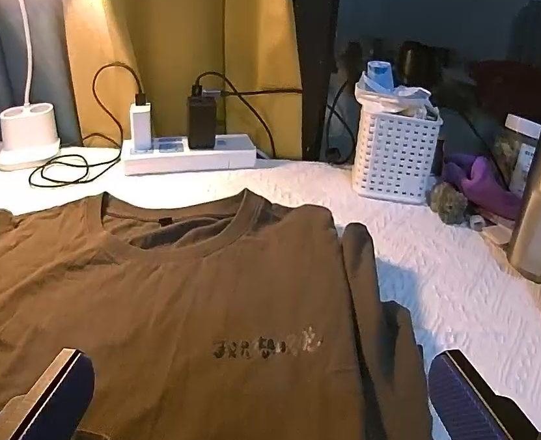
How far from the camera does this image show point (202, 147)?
54.7 centimetres

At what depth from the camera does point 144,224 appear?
0.421 m

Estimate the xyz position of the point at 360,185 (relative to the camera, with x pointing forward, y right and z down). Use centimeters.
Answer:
(50.7, 11.5, -4.4)

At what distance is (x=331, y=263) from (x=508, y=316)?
18.1cm

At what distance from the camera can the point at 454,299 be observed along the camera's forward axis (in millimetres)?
346

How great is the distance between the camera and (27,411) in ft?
0.226

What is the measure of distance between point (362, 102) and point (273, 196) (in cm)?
16.2

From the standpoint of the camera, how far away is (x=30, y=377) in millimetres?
237

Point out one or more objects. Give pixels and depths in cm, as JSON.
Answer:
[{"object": "brown T-shirt", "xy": [148, 314], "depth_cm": 30.8}, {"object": "white mat", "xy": [459, 275], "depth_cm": 37.7}, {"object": "sleeve", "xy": [370, 301], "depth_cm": 30.2}]

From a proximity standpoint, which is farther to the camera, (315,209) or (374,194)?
(374,194)

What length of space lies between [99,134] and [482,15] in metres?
0.654

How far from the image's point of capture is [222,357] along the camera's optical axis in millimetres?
279

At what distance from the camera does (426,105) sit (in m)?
0.438

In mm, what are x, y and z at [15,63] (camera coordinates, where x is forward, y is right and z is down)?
(504, -399, -252)

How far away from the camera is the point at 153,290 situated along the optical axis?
1.092ft

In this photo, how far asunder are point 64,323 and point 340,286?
229mm

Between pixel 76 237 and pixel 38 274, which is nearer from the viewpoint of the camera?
pixel 38 274

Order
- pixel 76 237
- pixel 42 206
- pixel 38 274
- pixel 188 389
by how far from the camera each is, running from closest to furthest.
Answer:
pixel 188 389 → pixel 38 274 → pixel 76 237 → pixel 42 206
